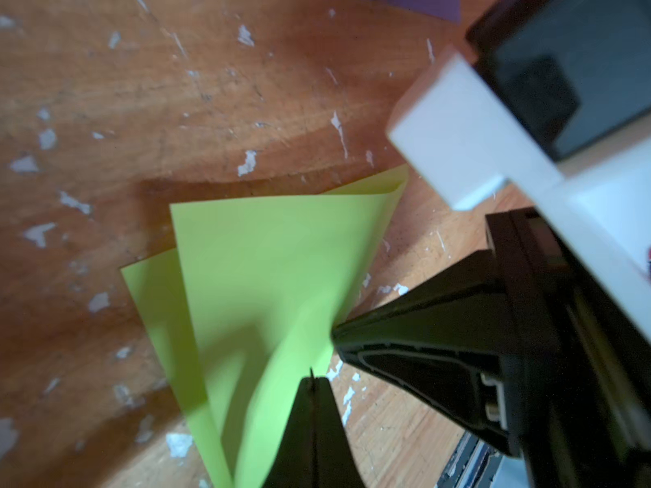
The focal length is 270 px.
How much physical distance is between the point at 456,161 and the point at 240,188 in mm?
75

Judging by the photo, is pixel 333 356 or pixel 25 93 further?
pixel 333 356

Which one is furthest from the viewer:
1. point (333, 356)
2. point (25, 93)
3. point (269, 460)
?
point (333, 356)

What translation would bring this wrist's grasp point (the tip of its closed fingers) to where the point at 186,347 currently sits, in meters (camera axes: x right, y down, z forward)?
(-0.045, -0.014, 0.000)

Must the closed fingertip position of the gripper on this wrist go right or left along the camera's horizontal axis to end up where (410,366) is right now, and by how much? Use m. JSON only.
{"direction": "right", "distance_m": 0.046}

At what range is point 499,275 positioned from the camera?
0.101 metres

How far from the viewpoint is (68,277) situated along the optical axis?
0.242 ft

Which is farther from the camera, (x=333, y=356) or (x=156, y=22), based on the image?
(x=333, y=356)

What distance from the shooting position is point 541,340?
8.2 cm

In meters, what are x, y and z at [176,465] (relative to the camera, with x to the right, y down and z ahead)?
(-0.054, 0.075, 0.097)

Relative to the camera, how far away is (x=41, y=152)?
0.068 metres

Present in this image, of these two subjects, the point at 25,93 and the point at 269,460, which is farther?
the point at 269,460

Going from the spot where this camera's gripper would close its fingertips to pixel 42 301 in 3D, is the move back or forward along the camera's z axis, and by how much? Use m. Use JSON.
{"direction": "back", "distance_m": 0.026}

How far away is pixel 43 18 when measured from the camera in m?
0.066

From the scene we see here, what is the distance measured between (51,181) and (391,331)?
0.121m

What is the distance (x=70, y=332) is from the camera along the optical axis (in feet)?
0.246

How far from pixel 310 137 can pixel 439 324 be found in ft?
0.298

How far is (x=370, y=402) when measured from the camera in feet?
0.553

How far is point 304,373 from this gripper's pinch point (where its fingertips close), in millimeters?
37

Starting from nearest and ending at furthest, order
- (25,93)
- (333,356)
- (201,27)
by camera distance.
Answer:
(25,93) < (201,27) < (333,356)

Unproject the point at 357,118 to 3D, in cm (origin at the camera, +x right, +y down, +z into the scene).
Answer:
(1.6, -6.2, 14.4)

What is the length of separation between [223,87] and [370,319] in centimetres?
10.6

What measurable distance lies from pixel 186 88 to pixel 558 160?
0.106 metres

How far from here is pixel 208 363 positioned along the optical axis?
0.333 ft

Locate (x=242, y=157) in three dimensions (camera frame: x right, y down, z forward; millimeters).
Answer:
(-32, -32, 104)

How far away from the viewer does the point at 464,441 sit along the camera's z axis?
0.876 ft

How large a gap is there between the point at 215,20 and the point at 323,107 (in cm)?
5.3
